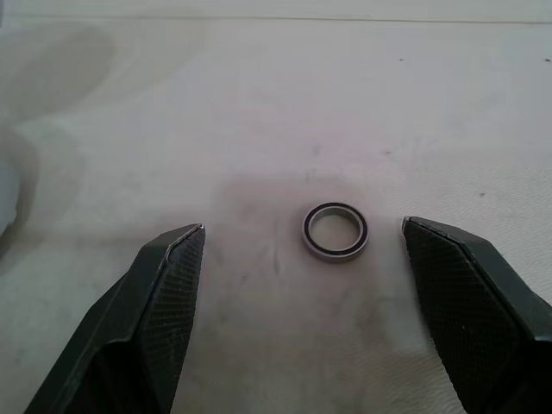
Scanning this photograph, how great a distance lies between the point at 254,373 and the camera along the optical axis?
0.09 meters

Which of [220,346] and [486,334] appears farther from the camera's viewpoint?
[220,346]

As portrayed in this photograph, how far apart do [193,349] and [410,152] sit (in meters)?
0.10

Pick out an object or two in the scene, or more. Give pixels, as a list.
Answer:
- small metal ring [336, 231]

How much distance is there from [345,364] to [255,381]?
23 millimetres

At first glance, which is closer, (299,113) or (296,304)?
(296,304)

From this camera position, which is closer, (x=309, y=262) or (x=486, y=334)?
(x=486, y=334)

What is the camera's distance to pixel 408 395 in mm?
82

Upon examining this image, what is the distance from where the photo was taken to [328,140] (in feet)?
0.43

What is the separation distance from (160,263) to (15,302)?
6.0cm

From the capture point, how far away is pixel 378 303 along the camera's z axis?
95 millimetres

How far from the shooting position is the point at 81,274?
0.10 meters

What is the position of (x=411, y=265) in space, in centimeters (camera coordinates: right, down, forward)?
(4.0, 1.7, 9.7)

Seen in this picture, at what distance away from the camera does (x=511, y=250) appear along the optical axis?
103mm

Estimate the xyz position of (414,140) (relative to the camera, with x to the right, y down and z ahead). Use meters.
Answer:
(0.054, -0.025, 0.129)

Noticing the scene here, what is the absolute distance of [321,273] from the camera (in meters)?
0.10

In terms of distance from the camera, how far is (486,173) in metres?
0.12
